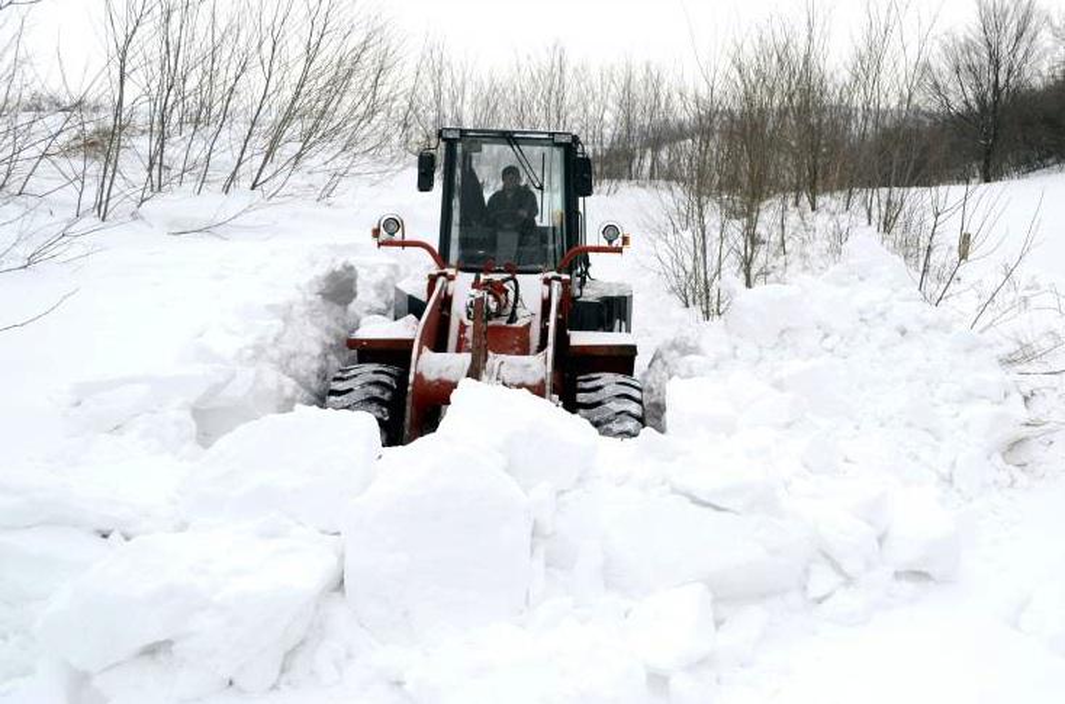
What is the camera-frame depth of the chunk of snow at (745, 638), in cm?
283.4
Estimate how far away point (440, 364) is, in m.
4.99
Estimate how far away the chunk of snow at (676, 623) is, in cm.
268.0
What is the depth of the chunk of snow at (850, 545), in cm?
318.2
